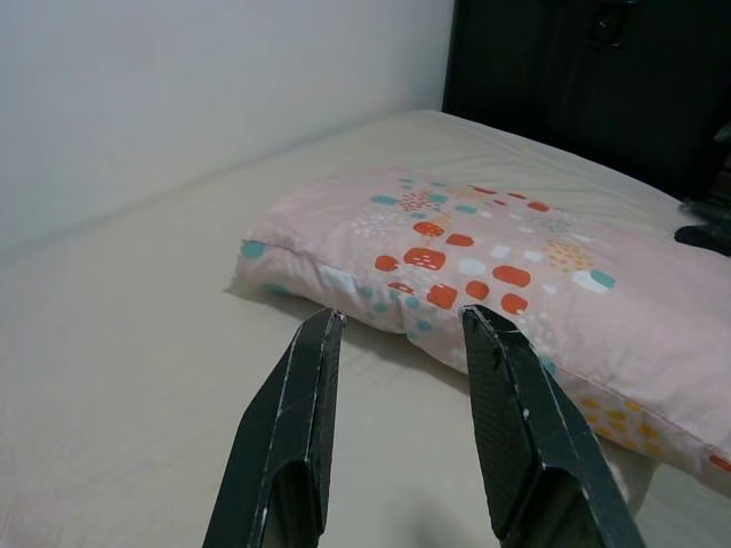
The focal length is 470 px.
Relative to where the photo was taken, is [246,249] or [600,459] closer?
[600,459]

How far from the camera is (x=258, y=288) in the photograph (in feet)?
2.088

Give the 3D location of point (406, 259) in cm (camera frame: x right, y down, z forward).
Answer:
(3.9, -1.3, 51.3)

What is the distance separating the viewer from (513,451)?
7.7 cm

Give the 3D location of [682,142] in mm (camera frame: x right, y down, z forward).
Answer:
(646, -267, 953)

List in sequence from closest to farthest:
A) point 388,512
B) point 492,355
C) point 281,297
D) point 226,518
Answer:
point 226,518 < point 492,355 < point 388,512 < point 281,297

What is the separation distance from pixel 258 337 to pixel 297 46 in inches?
25.32

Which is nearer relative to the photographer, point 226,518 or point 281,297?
point 226,518

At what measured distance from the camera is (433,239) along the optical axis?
53.7cm

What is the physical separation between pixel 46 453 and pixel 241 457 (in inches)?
20.25

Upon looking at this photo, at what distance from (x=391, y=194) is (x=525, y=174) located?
1.561 feet

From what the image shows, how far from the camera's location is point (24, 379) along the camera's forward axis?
0.531 metres

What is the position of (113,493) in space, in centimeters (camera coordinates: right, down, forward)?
(-23.7, 20.6, 42.1)

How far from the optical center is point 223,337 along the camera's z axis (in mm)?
570

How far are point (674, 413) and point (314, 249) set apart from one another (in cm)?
39.3

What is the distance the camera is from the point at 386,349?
1.806 feet

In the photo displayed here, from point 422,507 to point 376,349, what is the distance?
0.187 m

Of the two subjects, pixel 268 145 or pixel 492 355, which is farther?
pixel 268 145

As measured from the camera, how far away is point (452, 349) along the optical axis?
48.5 cm

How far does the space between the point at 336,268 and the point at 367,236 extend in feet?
0.181

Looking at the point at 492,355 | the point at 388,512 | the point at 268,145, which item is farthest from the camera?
the point at 268,145

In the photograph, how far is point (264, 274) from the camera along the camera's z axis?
1.855 feet

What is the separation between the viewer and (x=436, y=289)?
483mm
